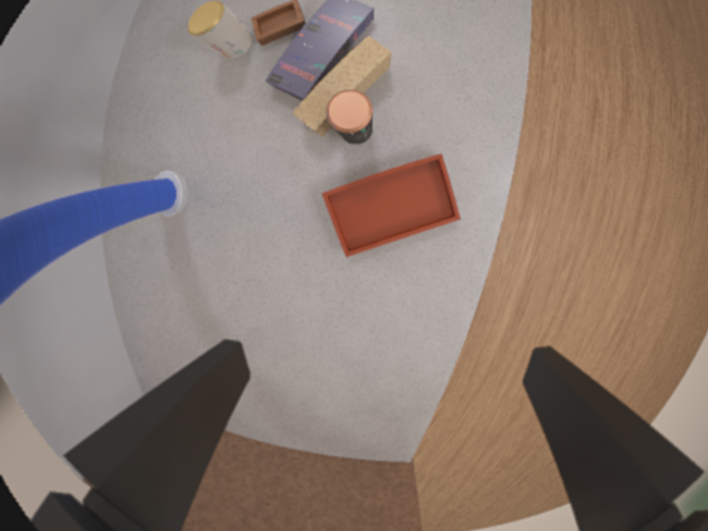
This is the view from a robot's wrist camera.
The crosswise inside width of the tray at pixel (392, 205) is 10 cm.
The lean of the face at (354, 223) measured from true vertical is 90°.
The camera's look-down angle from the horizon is 71°.
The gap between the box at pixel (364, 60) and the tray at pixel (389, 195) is 9 cm.
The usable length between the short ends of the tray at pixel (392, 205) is 18 cm.
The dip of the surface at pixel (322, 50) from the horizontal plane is 0°.
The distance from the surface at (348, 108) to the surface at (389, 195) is 18 cm.
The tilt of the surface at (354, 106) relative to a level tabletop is 0°.
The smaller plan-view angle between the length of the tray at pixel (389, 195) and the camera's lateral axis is 21°.
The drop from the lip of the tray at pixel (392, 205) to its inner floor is 2 cm.
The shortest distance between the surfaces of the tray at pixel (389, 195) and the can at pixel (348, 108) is 5 cm.
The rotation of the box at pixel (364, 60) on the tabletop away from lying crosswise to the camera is 50°.
